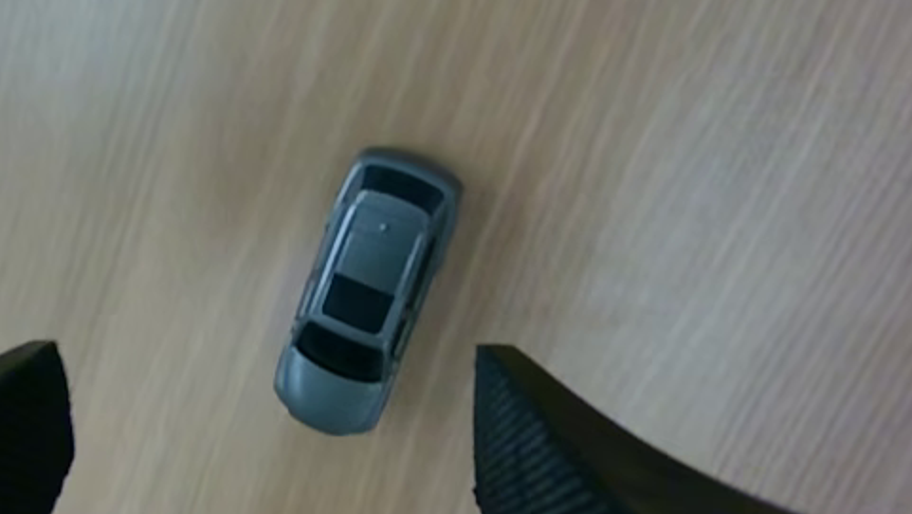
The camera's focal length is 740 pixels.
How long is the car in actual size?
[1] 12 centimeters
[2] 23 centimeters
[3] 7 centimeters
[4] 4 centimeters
3
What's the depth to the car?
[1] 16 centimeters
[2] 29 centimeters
1
